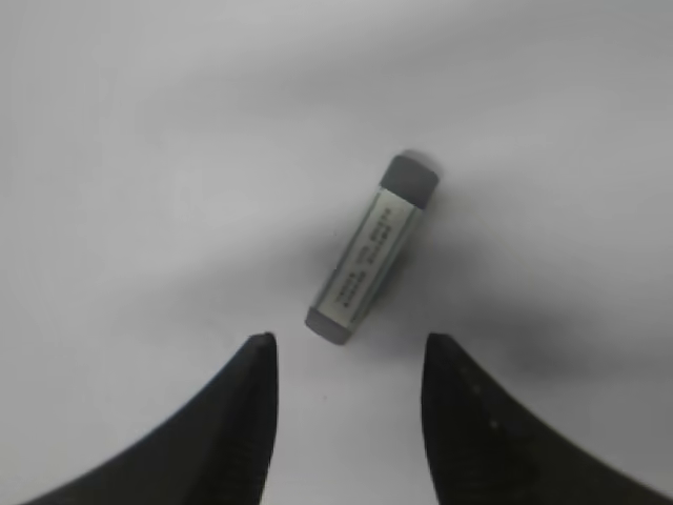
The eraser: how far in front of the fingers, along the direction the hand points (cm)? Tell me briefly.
Roughly 4.1cm ahead of the tips.

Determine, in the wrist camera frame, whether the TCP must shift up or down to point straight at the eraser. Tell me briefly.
Needs to go up.

